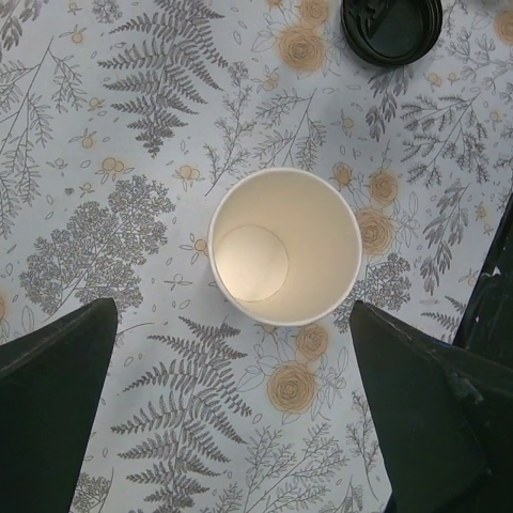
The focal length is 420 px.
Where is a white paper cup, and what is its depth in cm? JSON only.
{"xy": [284, 241], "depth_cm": 33.3}
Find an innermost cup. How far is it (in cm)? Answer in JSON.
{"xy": [251, 259], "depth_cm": 33.8}
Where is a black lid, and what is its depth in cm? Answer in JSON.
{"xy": [391, 32], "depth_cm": 36.9}
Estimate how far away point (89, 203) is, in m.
0.324
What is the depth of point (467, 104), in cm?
38.9
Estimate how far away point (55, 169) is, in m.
0.323
